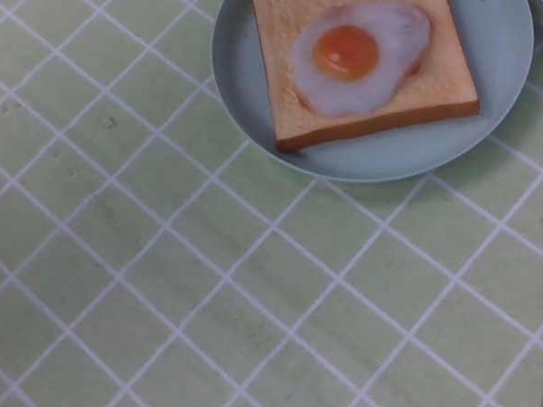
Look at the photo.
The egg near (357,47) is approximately 7.7 cm in width.
